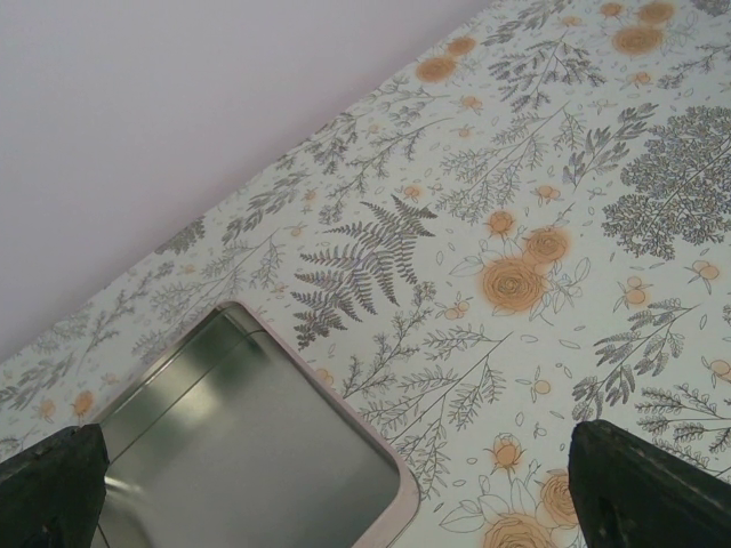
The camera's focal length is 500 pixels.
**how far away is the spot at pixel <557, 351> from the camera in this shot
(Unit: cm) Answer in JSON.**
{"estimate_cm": 33.1}

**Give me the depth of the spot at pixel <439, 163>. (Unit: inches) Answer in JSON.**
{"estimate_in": 17.4}

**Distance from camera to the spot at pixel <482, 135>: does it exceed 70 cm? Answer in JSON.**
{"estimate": false}

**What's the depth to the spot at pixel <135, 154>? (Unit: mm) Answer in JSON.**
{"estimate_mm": 425}

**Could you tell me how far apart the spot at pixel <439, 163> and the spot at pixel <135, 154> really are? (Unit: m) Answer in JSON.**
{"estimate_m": 0.271}

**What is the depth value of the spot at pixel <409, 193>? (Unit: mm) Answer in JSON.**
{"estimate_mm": 432}

